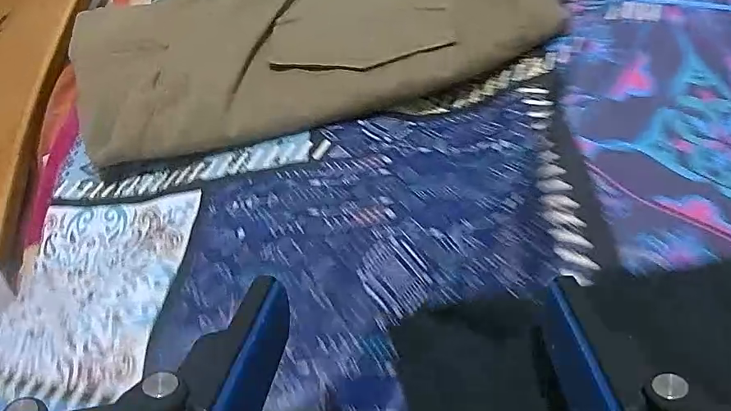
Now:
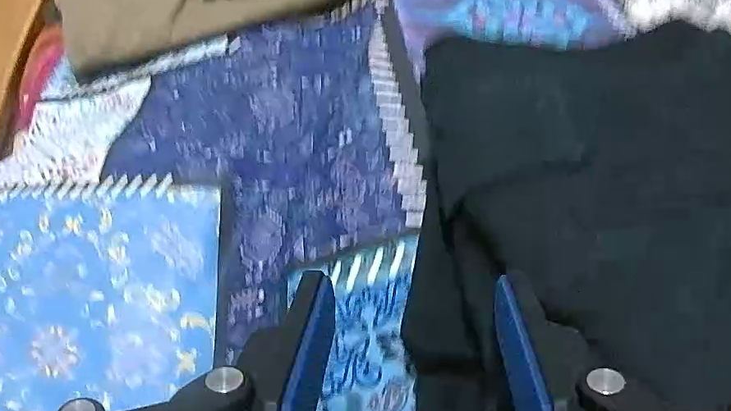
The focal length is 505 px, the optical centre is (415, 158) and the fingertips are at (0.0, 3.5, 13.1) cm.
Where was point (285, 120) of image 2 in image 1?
[414, 302]
